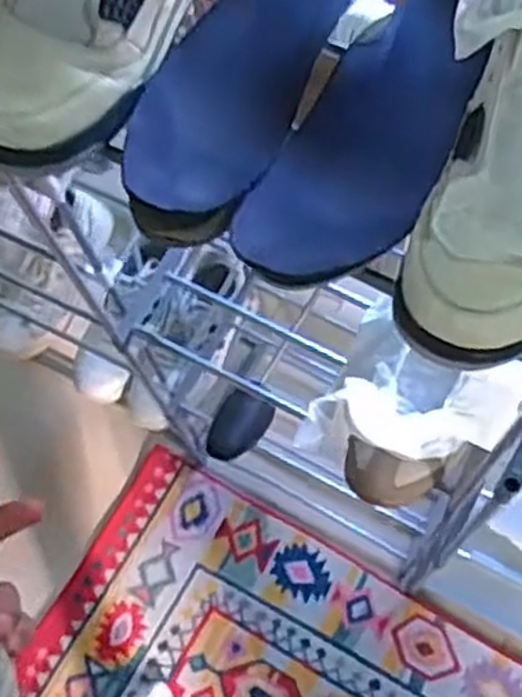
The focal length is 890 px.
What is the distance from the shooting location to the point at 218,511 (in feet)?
5.108

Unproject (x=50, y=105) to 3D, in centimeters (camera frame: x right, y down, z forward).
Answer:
(-11.8, -13.7, 51.4)

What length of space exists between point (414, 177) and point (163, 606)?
1170mm

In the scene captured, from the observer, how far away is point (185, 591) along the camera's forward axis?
60.10 inches

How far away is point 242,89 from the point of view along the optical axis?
1.828 feet

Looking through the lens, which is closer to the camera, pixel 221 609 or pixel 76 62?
pixel 76 62

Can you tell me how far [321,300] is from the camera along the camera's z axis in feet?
4.291

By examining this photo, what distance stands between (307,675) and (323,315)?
1.985ft

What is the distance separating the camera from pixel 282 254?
1.574 ft

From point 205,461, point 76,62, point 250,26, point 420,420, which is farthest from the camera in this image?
point 205,461

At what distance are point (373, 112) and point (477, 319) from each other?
6.67 inches

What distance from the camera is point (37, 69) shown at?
20.34 inches

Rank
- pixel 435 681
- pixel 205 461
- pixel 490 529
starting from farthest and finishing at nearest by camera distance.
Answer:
1. pixel 205 461
2. pixel 435 681
3. pixel 490 529

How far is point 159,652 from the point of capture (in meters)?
1.502

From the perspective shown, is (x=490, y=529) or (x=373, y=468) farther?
(x=490, y=529)

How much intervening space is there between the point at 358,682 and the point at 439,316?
3.781ft

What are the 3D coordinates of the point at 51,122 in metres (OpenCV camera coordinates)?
(-0.117, -0.128, 0.513)

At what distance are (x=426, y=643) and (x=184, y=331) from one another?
2.128 feet

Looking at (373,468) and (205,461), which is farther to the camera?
(205,461)

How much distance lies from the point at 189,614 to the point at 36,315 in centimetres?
55.9

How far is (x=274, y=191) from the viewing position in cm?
51.6

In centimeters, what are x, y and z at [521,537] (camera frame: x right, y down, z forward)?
(30.1, 21.9, 100.9)

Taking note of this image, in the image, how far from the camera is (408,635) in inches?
57.31
